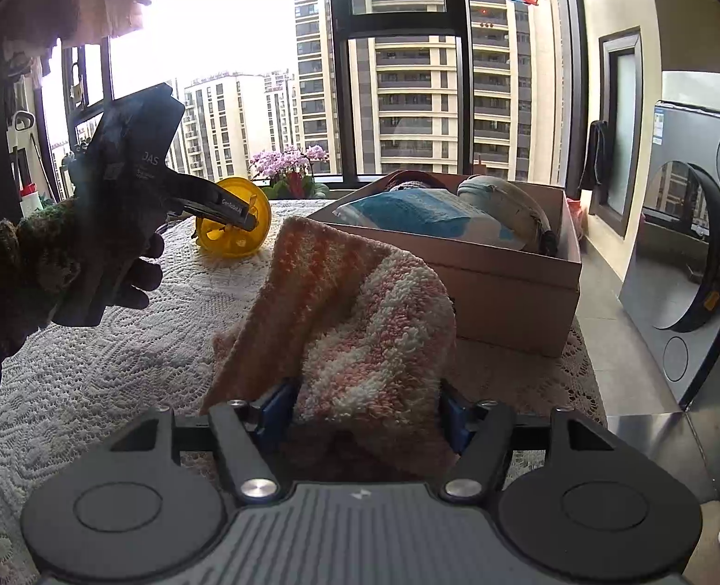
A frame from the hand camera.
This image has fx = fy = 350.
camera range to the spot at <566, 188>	5.6 feet
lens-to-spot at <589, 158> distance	4.5 feet
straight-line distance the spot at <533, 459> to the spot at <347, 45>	6.7 feet
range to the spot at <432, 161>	6.2 feet
